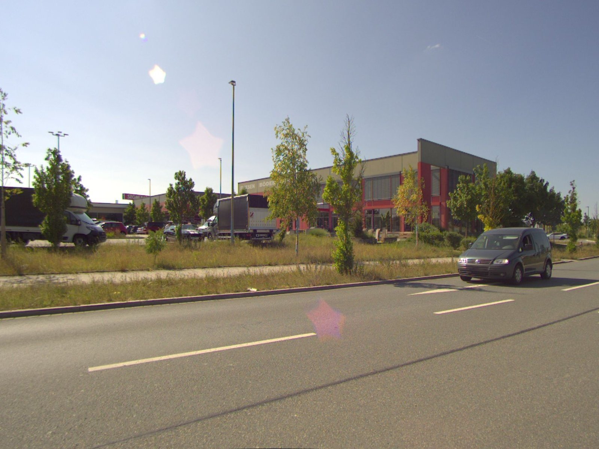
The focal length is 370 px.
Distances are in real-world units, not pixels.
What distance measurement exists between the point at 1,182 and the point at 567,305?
16918 mm

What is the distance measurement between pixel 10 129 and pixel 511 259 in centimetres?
1791

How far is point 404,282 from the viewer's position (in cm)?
1179

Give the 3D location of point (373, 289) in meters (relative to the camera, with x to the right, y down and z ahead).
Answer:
(2.01, 1.71, 10.24)

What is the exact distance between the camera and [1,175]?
12.5 metres

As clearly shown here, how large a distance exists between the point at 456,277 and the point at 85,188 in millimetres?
30897

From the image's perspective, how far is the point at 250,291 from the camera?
30.1 ft

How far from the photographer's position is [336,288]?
9.91 meters

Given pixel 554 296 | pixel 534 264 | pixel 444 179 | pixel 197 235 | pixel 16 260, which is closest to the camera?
pixel 554 296

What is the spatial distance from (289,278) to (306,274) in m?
0.70

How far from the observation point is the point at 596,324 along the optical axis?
6.38 m

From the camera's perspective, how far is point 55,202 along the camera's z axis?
18.3 m

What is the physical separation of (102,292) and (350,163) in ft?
29.0

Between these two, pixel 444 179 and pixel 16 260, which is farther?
pixel 444 179

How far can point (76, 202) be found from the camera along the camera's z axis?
818 inches

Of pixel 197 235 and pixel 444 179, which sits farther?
pixel 444 179

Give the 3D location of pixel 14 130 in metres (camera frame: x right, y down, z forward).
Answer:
(-10.47, -3.33, 12.95)

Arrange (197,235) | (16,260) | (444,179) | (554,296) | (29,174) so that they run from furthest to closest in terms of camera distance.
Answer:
(444,179) > (197,235) > (29,174) > (16,260) > (554,296)

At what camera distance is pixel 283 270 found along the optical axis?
41.4 feet

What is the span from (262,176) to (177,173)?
5313 cm

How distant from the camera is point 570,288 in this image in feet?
34.6

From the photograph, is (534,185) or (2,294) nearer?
(2,294)

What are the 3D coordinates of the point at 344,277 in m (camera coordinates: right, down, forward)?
(1.40, 1.60, 11.79)
